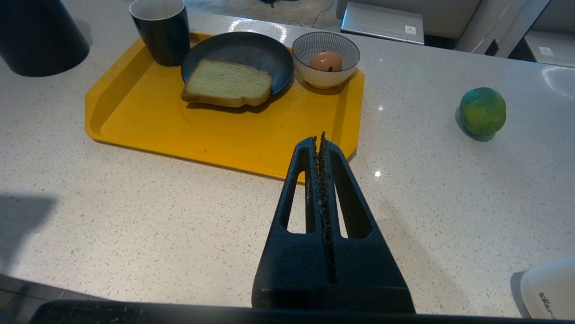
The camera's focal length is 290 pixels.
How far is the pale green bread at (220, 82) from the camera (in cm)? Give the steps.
Physical span ≈ 13.6 cm
Opposite edges: (189, 79), (270, 89)
Span in the image = sqrt((270 - 189)^2 + (89 - 79)^2) = 82 px
Distance = focal length * physical span / span in the image = 290 * 13.6 / 82 = 48.1 cm
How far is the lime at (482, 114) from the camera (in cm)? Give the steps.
Physical span ≈ 7.6 cm
Opposite edges: (482, 87), (482, 135)
Span in the image = 135 - 87 = 48 px
Distance = focal length * physical span / span in the image = 290 * 7.6 / 48 = 45.9 cm
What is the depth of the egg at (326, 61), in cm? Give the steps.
Physical span ≈ 5.6 cm
Opposite edges: (310, 61), (342, 61)
Span in the image = 342 - 310 = 32 px
Distance = focal length * physical span / span in the image = 290 * 5.6 / 32 = 50.8 cm
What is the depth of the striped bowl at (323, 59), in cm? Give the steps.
Physical span ≈ 11.3 cm
Opposite edges: (295, 64), (359, 53)
Span in the image = sqrt((359 - 295)^2 + (64 - 53)^2) = 65 px
Distance = focal length * physical span / span in the image = 290 * 11.3 / 65 = 50.4 cm
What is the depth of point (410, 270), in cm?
34.4
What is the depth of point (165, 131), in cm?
44.8
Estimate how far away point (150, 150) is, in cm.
42.5
